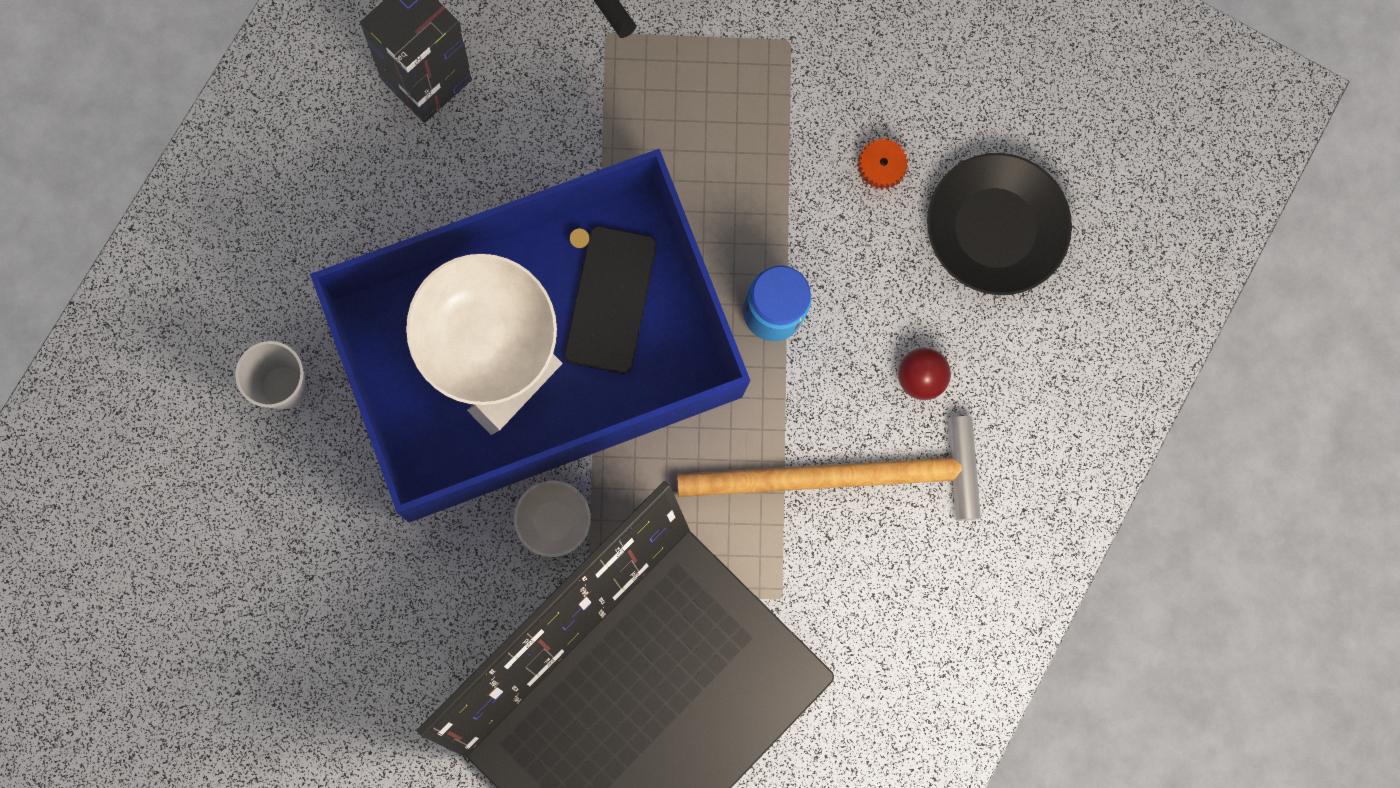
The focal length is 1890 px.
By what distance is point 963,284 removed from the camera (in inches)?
80.75

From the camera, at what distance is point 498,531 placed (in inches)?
79.09

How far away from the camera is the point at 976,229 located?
208.1cm

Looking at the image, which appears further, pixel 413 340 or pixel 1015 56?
pixel 1015 56

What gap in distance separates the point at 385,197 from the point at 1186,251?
0.884m

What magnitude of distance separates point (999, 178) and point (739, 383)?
1.323ft

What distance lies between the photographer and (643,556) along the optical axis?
1927 millimetres

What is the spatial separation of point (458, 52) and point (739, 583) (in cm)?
63.0

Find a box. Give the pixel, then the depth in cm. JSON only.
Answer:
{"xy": [418, 52], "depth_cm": 188.7}

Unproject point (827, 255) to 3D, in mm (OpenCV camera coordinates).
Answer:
(140, -152, 2072)

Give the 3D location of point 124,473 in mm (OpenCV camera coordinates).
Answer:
(-609, 84, 1998)

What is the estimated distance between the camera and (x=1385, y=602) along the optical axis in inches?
115.68

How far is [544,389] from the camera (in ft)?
6.659

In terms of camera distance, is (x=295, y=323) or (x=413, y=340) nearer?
(x=413, y=340)

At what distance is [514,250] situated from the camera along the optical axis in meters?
2.050

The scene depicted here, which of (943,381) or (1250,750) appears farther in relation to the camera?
(1250,750)

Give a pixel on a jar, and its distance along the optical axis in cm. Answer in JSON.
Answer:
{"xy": [777, 303], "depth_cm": 195.9}

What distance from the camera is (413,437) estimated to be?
2015 millimetres

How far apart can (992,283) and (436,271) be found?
607 mm
